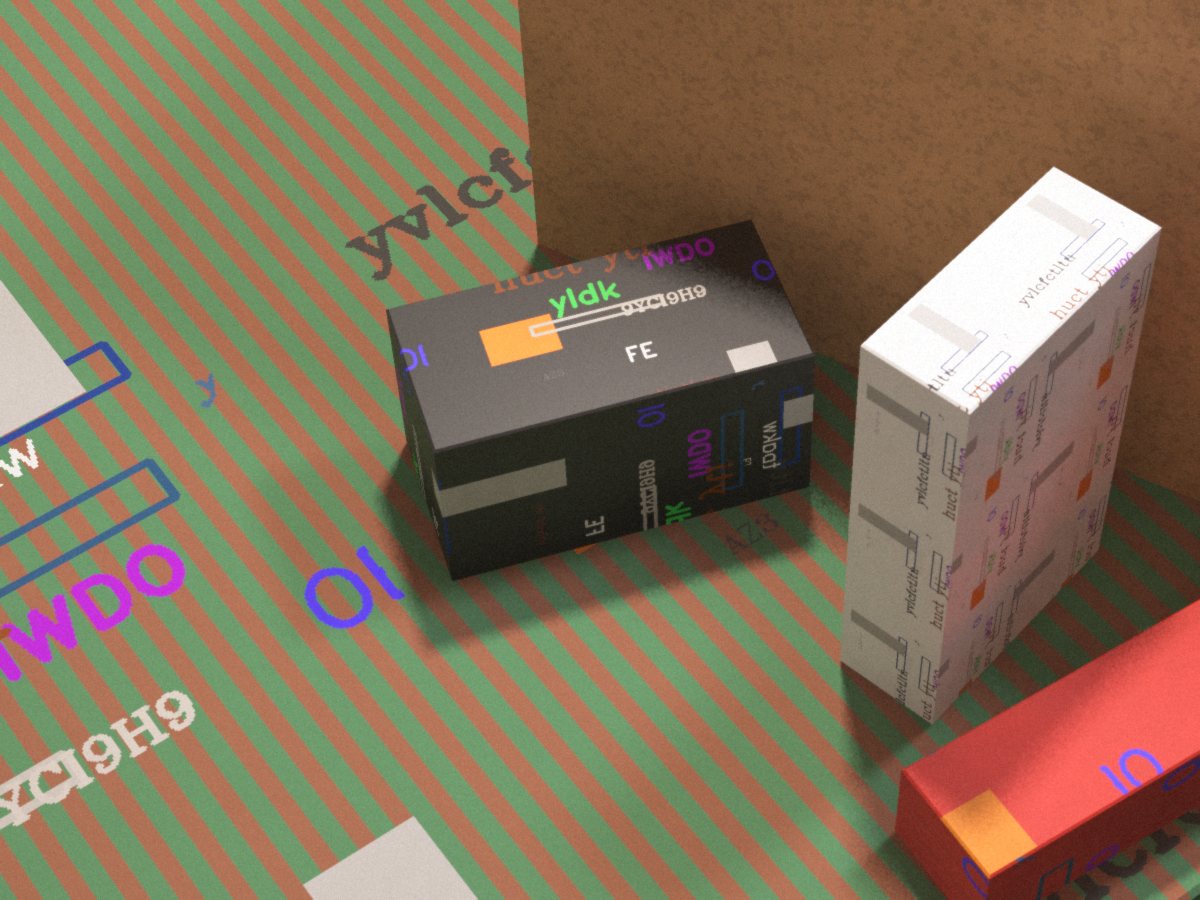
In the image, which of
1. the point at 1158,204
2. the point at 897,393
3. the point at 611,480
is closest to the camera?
the point at 897,393

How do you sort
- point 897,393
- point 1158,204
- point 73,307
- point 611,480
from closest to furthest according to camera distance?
point 897,393 → point 1158,204 → point 611,480 → point 73,307

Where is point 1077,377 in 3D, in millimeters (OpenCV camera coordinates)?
(139, -21, 744)

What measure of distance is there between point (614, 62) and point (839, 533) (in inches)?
6.90

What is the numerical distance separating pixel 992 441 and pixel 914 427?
2.3cm

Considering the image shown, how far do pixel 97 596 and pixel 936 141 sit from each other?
0.316 metres

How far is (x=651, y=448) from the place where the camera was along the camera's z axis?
0.832 m

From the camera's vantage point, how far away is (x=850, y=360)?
907 mm

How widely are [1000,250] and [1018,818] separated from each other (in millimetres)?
167

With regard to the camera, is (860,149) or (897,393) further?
(860,149)

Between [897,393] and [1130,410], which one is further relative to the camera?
[1130,410]

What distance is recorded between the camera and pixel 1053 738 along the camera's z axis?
0.767 metres

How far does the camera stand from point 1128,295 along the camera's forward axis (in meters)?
0.740

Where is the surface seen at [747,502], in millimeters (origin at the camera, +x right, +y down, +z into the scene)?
(50, 18, 871)

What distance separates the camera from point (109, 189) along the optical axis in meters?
0.977

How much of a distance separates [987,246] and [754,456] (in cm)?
15.0

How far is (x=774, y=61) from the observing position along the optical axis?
81.6 cm

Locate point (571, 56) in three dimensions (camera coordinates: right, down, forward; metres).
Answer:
(-0.010, -0.133, 0.864)

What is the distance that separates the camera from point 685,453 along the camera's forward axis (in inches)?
33.07

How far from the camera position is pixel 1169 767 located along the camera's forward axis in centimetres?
75.9

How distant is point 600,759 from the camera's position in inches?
31.96

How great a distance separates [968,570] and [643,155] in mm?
207
